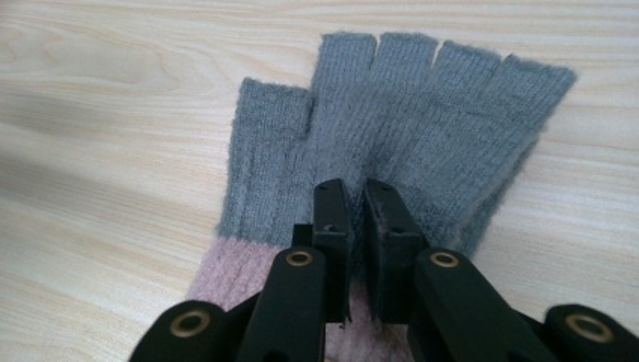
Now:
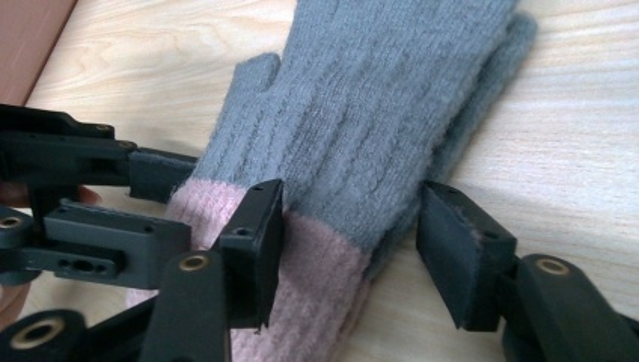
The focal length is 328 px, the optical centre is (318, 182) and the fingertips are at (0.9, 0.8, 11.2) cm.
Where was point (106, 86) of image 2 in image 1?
[55, 90]
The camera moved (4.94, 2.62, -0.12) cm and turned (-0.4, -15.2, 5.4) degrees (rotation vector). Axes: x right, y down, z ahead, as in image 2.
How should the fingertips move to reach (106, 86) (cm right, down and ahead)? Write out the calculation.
In image 1: (55, 90)
Lens distortion: small
Corrected for the turn = (55, 90) rotated by (0.4, 15.2, -5.4) degrees = (169, 119)
Parallax in x = 169 − 106 = 63 px
Pixels from centre = 169 − 318 = -149 px
Depth = (focal length × move right − pixels from centre × move ahead) ÷ parallax = (328 × 4.94 − (-149) × (-0.12)) ÷ 63 = (1620.32 − 17.88) ÷ 63 = 1602.44 ÷ 63 = 25.4 cm
Right of the camera ≈ -16.6 cm
Down from the camera ≈ -7.5 cm
Offset = (right, down, depth) − fingertips = (-16.6, -7.5, 25.4) − (0.9, 0.8, 11.2) = (-17.5, -8.3, 14.2) cm
Would the fingertips close on that exact spot? no
